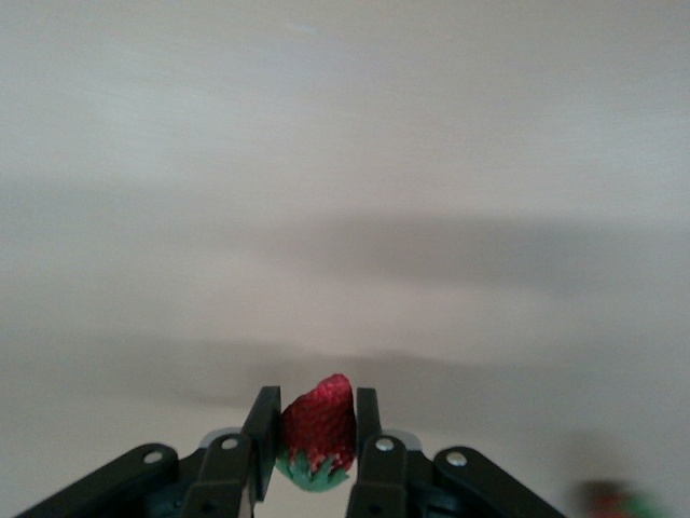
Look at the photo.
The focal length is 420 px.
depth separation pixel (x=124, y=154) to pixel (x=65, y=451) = 3.2 cm
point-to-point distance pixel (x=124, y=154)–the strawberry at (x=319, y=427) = 14.7 cm
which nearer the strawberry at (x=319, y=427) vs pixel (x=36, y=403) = The strawberry at (x=319, y=427)
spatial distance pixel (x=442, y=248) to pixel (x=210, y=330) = 11.8 cm
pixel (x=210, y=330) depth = 20.4 cm
